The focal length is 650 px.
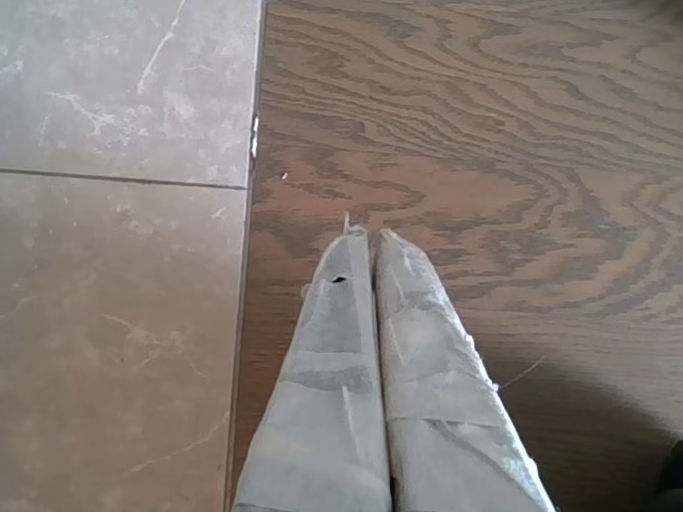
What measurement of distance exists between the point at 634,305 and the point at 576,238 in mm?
80

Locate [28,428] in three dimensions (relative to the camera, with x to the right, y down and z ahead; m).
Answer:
(-0.282, 0.156, 0.556)

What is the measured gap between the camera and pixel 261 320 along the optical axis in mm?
566

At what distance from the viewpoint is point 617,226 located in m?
0.57

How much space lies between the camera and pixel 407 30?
1.868ft

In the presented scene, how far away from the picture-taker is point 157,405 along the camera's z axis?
55.8 centimetres

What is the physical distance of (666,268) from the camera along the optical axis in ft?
1.88

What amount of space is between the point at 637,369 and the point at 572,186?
173mm

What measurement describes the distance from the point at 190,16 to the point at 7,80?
17.3 cm

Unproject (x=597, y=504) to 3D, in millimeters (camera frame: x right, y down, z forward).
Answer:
(231, 224, 573)

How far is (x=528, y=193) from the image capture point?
1.873 feet

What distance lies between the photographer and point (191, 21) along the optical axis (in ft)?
1.85

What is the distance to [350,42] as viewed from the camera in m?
0.57

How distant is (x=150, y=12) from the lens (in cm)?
56.3

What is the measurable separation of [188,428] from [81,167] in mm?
252

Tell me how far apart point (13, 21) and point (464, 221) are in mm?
437

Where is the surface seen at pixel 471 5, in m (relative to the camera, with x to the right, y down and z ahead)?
(0.114, -0.218, 0.570)

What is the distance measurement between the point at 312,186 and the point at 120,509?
1.107 ft
